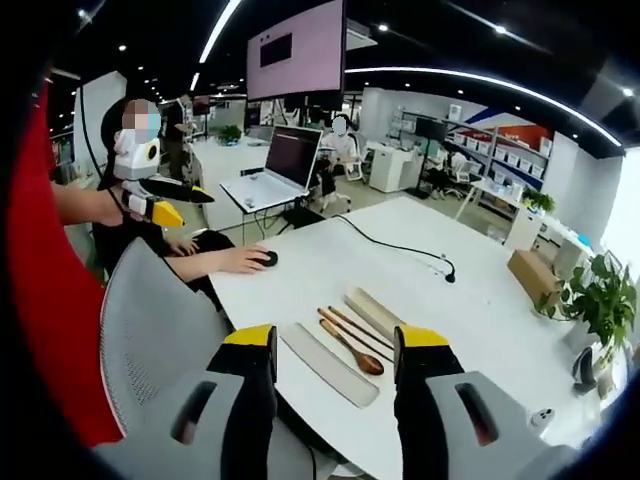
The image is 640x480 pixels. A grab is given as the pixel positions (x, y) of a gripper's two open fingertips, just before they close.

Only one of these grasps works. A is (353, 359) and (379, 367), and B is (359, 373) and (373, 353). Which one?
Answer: B

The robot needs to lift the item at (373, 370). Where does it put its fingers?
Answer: [[359, 373], [374, 354]]

